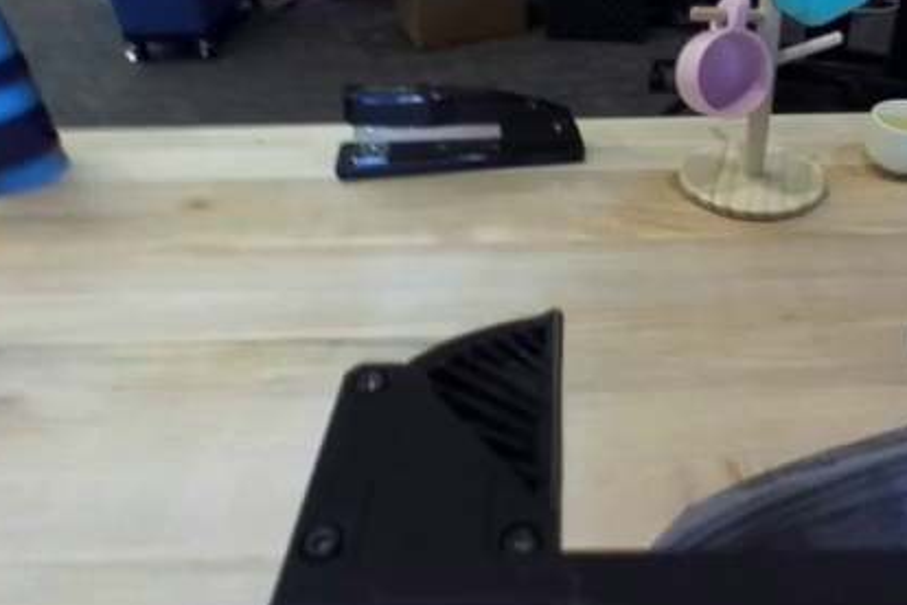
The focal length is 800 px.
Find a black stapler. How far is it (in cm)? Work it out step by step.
Location: (428, 128)
Endpoints: (356, 132), (579, 132)
Apparent span = 579 - 356 = 223 px
True span ≈ 16.5 cm
Distance = focal length × true span / apparent span = 800 × 16.5 / 223 = 59.2 cm
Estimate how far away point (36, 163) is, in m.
0.58
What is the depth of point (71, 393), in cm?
41.3
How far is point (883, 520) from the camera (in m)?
0.26
